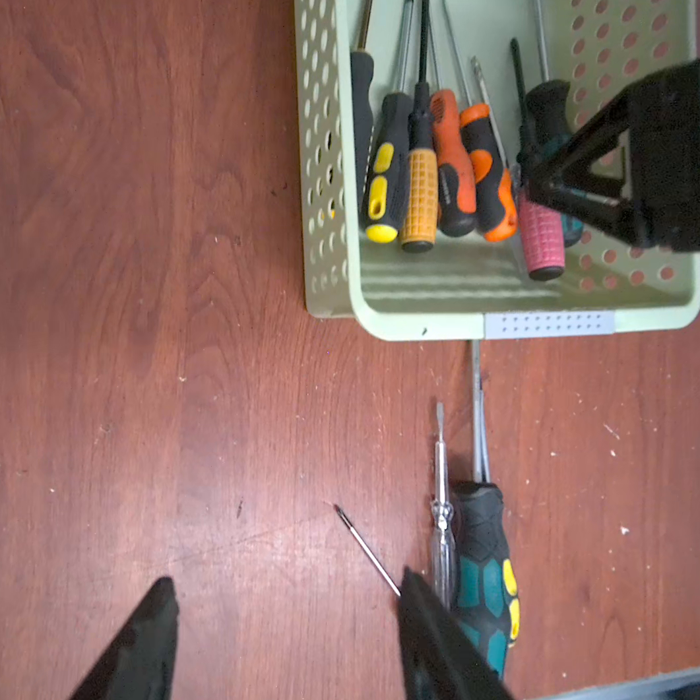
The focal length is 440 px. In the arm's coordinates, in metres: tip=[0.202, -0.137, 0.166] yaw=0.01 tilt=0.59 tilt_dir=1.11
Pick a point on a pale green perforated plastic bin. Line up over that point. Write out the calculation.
Pale green perforated plastic bin: at (462, 291)
Where the gripper would land: (205, 453)
Offset right in the picture: about 0.165 m
Offset up in the picture: about 0.088 m
Picture right, in the arm's axes = (cos(yaw), sin(yaw)) = (cos(0.01), sin(0.01)) = (1.000, 0.010)
Picture up, in the arm's axes = (-sin(yaw), cos(yaw)) = (-0.010, 1.000)
Move = offset right * picture right + offset up * picture up = 0.165 * (1.000, 0.010) + 0.088 * (-0.010, 1.000) = (0.164, 0.090) m
Goal = tip + move = (0.202, -0.137) + (0.164, 0.090) = (0.366, -0.047) m
Length of the move = sqrt(0.164^2 + 0.090^2) = 0.187 m
Already lined up (within 0.02 m)? 0.187 >= 0.02, so no
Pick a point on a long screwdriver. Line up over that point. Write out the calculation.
Long screwdriver: at (382, 209)
Where the gripper would land: (205, 453)
Offset right in the picture: about 0.094 m
Offset up in the picture: about 0.125 m
Picture right, in the arm's axes = (cos(yaw), sin(yaw)) = (cos(0.01), sin(0.01)) = (1.000, 0.010)
Picture up, in the arm's axes = (-sin(yaw), cos(yaw)) = (-0.010, 1.000)
Move = offset right * picture right + offset up * picture up = 0.094 * (1.000, 0.010) + 0.125 * (-0.010, 1.000) = (0.093, 0.126) m
Goal = tip + move = (0.202, -0.137) + (0.093, 0.126) = (0.295, -0.011) m
Length of the move = sqrt(0.093^2 + 0.126^2) = 0.157 m
Already lined up (within 0.02 m)? 0.157 >= 0.02, so no
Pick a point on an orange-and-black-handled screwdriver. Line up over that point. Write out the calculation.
Orange-and-black-handled screwdriver: at (497, 212)
Where the gripper would land: (205, 453)
Offset right in the picture: about 0.173 m
Offset up in the picture: about 0.131 m
Picture right, in the arm's axes = (cos(yaw), sin(yaw)) = (cos(0.01), sin(0.01)) = (1.000, 0.010)
Picture up, in the arm's axes = (-sin(yaw), cos(yaw)) = (-0.010, 1.000)
Move = offset right * picture right + offset up * picture up = 0.173 * (1.000, 0.010) + 0.131 * (-0.010, 1.000) = (0.172, 0.133) m
Goal = tip + move = (0.202, -0.137) + (0.172, 0.133) = (0.374, -0.004) m
Length of the move = sqrt(0.172^2 + 0.133^2) = 0.217 m
Already lined up (within 0.02 m)? 0.217 >= 0.02, so no
